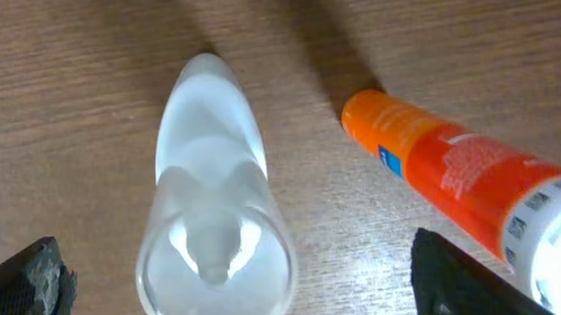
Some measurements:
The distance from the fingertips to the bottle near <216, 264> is 1.5 cm.
